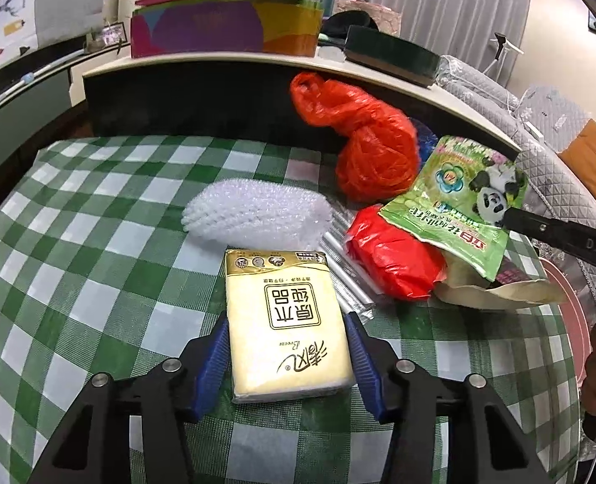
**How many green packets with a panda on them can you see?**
Just one

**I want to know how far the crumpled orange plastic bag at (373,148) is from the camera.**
I'd say 6.9 inches.

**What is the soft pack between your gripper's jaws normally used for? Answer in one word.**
Wiping

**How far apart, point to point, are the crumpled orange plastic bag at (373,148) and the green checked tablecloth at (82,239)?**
That's roughly 9.3 inches.

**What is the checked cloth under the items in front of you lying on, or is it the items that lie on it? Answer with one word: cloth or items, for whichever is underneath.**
Cloth

